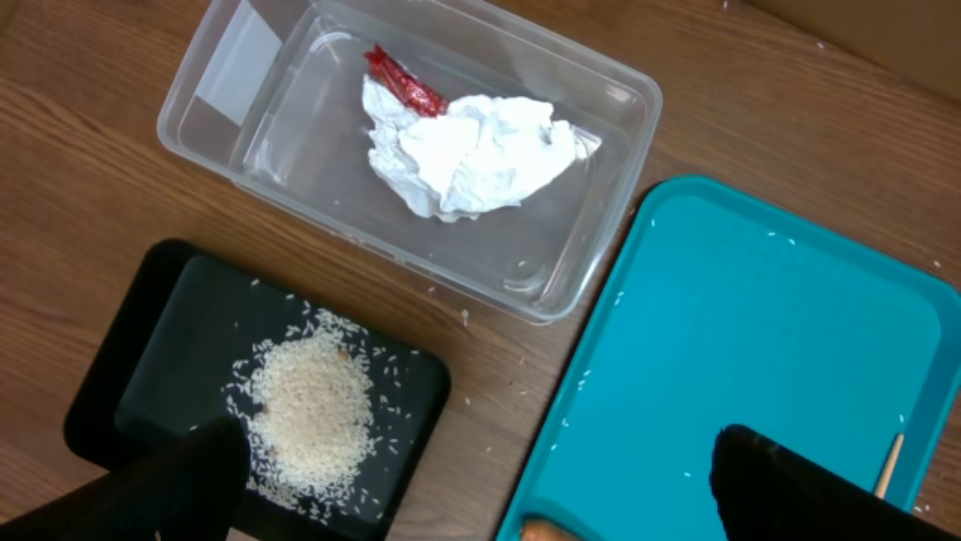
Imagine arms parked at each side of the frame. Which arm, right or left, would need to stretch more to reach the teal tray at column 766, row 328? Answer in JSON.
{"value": "left"}
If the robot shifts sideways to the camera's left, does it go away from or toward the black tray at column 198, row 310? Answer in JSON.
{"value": "toward"}
